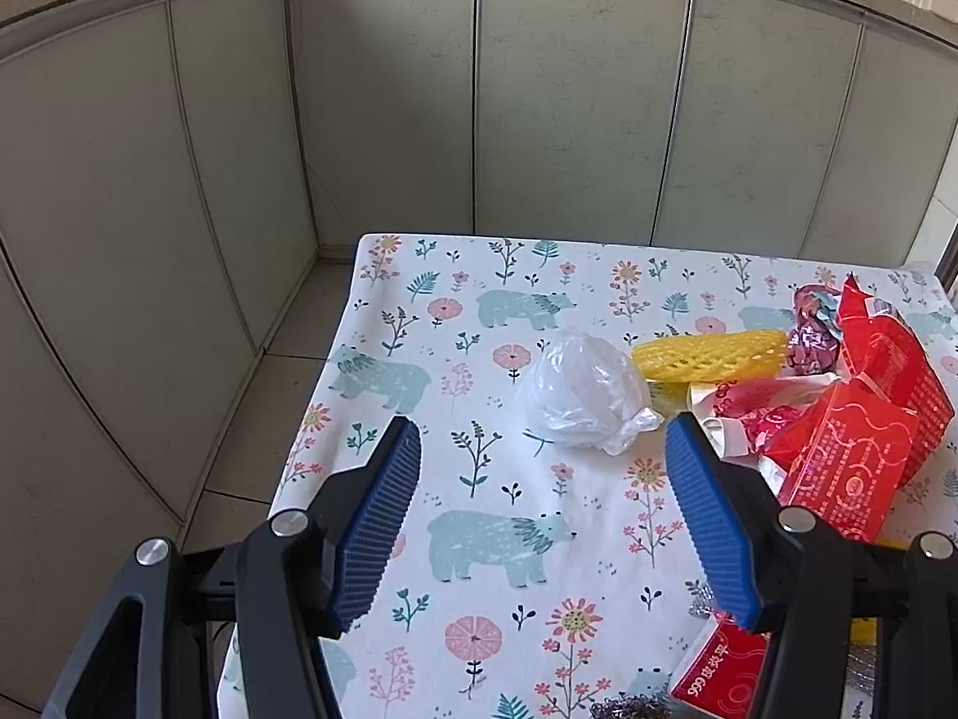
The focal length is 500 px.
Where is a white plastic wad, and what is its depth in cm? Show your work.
Location: (588, 393)
Opposite edges: (573, 448), (610, 343)
Apparent span = √((610 − 573)² + (448 − 343)²) = 111 px
Physical span ≈ 5.4 cm
Depth = focal length × physical span / apparent span = 500 × 5.4 / 111 = 24.3 cm
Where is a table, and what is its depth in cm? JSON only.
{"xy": [469, 642], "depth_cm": 16.6}
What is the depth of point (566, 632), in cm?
17.3
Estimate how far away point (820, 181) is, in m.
1.019
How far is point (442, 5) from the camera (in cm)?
79.6
